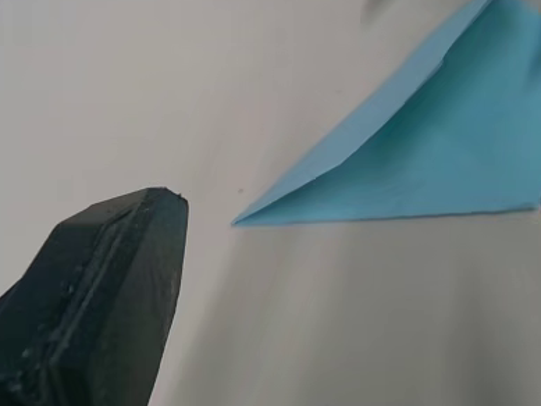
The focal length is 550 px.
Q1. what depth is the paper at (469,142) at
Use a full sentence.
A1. The camera sees the paper at (469,142) at a depth of 187 millimetres.

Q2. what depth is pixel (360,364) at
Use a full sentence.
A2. The camera sees pixel (360,364) at a depth of 167 millimetres.

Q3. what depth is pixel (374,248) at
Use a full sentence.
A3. The camera sees pixel (374,248) at a depth of 183 millimetres.

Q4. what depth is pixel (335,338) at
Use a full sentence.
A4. The camera sees pixel (335,338) at a depth of 173 millimetres.

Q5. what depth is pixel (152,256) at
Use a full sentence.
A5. The camera sees pixel (152,256) at a depth of 82 millimetres.

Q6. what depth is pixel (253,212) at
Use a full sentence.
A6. The camera sees pixel (253,212) at a depth of 197 millimetres.

